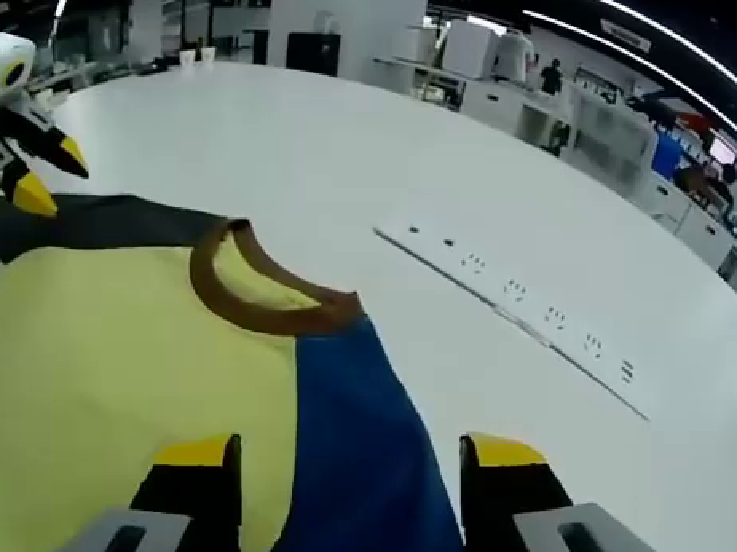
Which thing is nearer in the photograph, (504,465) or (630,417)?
(504,465)

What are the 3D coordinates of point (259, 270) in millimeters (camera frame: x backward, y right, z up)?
(-233, -78, 4)

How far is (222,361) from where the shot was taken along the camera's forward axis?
175 mm

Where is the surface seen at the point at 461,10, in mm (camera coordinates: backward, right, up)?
(-4298, 1651, 4565)

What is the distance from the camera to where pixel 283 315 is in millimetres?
204

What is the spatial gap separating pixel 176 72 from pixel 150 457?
1.395 metres

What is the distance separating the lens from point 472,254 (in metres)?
0.293

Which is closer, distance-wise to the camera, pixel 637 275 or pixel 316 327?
pixel 316 327

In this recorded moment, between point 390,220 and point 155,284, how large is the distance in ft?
0.684

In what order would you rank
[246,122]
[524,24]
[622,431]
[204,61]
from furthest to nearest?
[524,24] → [204,61] → [246,122] → [622,431]

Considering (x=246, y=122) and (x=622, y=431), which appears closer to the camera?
(x=622, y=431)

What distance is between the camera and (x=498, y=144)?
605 mm

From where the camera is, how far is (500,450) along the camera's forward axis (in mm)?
88

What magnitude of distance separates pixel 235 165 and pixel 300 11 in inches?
111.46

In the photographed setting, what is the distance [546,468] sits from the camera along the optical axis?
76 mm

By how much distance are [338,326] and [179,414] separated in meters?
0.107

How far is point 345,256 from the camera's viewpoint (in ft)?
0.862

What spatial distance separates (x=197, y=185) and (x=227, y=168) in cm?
5.0

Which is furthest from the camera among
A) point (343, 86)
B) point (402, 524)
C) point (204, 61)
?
point (204, 61)

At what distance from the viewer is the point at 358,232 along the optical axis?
29.0cm

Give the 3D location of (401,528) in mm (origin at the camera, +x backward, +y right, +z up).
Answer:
(-122, 17, -115)

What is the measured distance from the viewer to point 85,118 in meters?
0.533

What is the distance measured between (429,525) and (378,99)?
2.633ft
